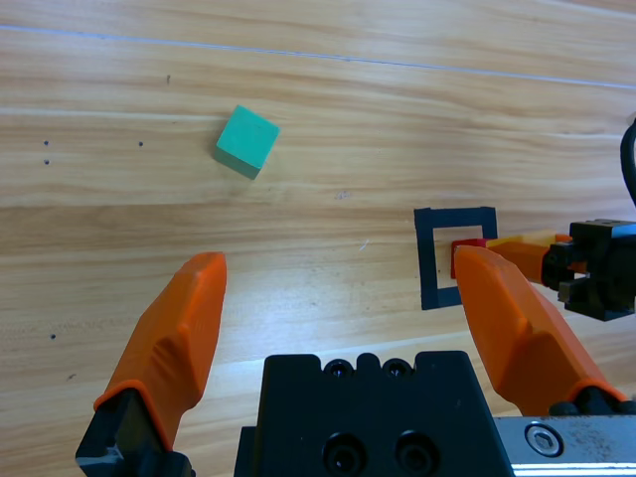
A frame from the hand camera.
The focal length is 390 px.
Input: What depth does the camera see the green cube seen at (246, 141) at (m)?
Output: Roughly 0.314 meters from the viewpoint.
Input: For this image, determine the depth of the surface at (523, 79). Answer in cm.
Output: That's 45.5 centimeters.
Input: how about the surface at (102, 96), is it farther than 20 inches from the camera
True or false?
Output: false
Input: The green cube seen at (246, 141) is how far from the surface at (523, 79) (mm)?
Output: roughly 348 millimeters
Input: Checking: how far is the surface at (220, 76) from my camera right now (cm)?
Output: It's about 35.2 centimeters away.
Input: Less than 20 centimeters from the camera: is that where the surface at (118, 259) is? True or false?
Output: false
